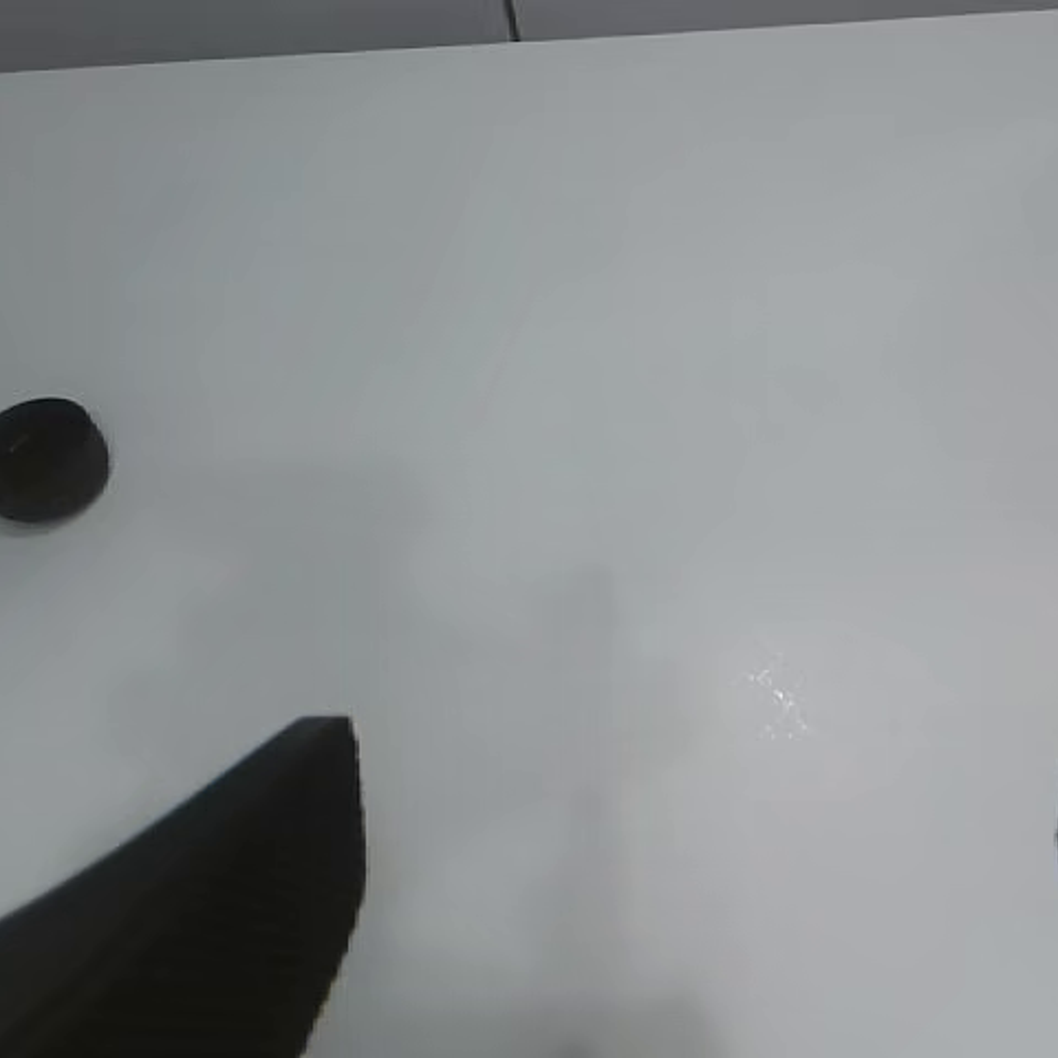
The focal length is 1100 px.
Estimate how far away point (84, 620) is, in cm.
40.3
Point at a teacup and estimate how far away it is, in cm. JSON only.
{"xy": [42, 461], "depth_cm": 42.2}
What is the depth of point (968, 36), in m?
0.597
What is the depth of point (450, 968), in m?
0.333
